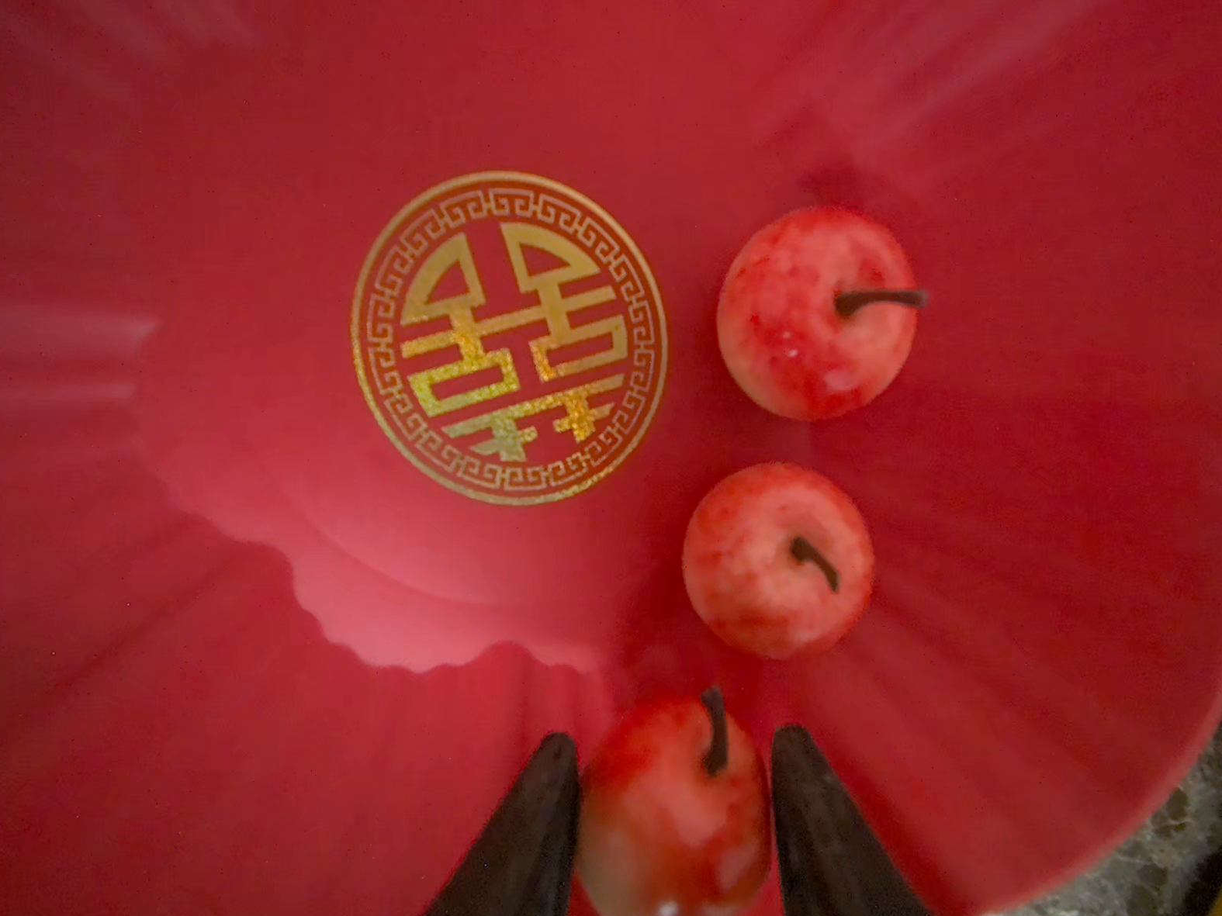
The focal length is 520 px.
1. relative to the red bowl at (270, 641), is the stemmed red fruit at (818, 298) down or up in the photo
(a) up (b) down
a
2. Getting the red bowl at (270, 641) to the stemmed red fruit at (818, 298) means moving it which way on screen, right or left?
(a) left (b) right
b
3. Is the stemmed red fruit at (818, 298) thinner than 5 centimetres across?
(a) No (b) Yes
b
